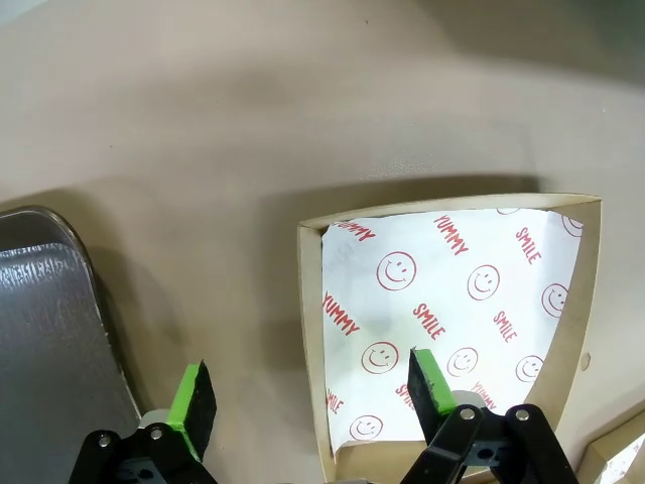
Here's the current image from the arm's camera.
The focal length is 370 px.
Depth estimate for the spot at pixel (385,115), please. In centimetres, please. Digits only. 14.5
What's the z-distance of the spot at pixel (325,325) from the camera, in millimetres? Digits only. 162
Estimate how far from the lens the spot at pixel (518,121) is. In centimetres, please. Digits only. 14.9
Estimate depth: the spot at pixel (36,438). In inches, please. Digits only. 6.5
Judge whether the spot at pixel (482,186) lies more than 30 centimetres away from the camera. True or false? False.
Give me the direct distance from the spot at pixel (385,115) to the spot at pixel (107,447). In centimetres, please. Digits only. 15.4
